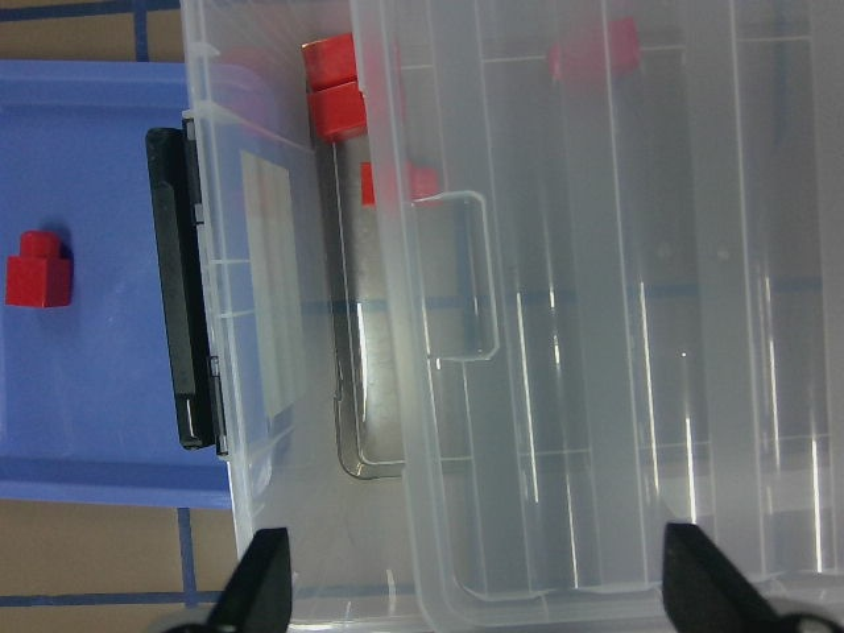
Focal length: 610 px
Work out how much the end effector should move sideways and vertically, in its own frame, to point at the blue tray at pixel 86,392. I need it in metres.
0.289 m left / 0.039 m down
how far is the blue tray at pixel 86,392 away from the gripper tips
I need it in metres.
0.439 m
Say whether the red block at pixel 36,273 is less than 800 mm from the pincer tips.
Yep
